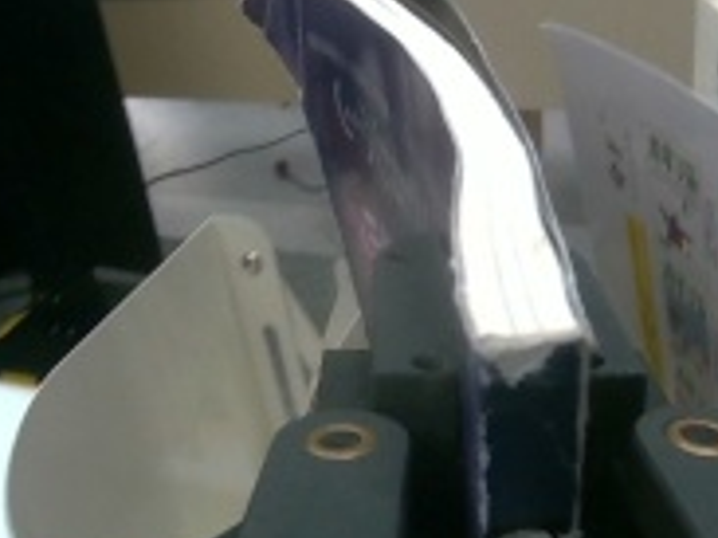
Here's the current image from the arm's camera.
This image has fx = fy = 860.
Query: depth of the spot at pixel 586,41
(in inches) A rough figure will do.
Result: 8 in
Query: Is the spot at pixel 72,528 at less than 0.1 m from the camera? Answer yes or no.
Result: no
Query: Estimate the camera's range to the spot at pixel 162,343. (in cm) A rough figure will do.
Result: 32 cm
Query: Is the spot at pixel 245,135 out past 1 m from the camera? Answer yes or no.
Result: yes
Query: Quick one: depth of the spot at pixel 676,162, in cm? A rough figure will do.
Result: 19 cm
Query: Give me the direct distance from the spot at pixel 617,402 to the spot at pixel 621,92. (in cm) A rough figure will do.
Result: 14 cm
